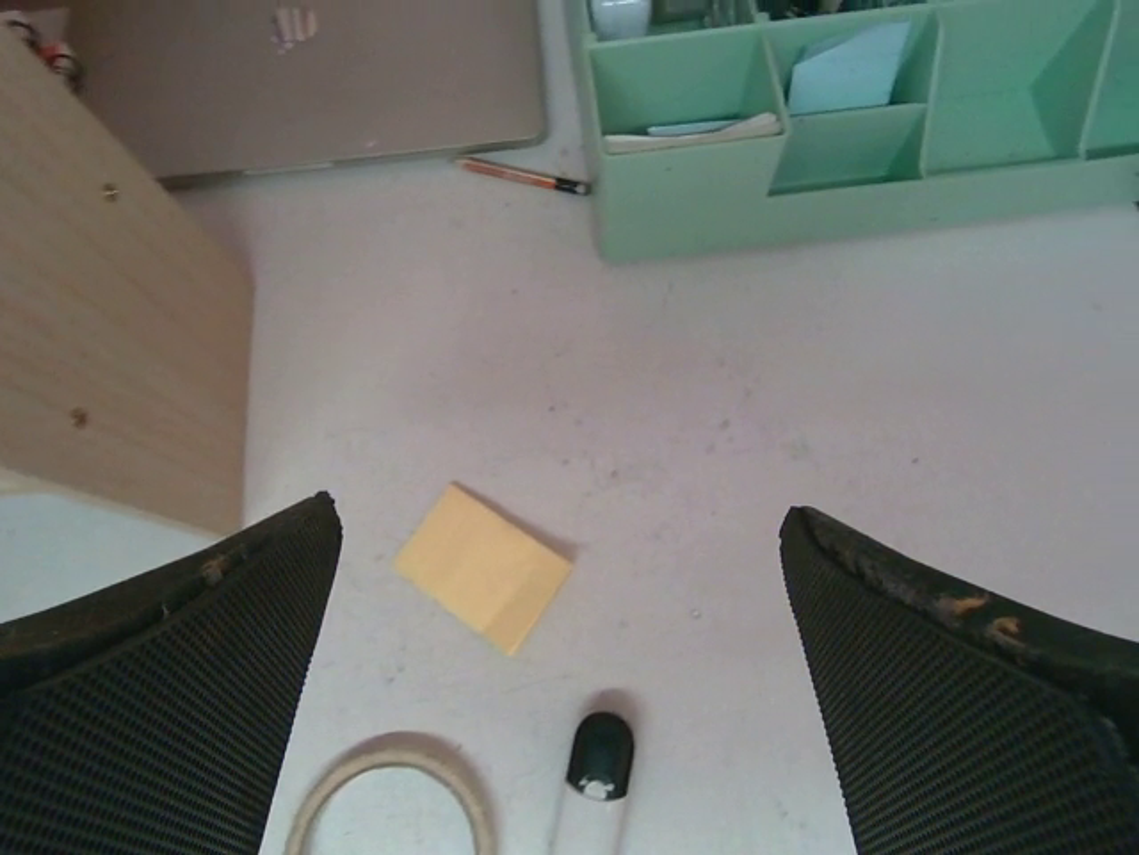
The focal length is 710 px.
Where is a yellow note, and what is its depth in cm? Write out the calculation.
Pixel: (483, 565)
Endpoints: (421, 521), (543, 611)
Apparent size = √((543 − 421)² + (611 − 521)²) = 152 px
Physical size ≈ 7.6 cm
Depth = focal length × physical size ÷ apparent size = 710 × 7.6 ÷ 152 = 35.5 cm
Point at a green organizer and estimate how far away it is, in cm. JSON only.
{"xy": [855, 161], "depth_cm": 37.0}
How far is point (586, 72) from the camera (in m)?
0.322
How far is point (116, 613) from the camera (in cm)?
8.5
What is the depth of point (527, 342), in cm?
38.4
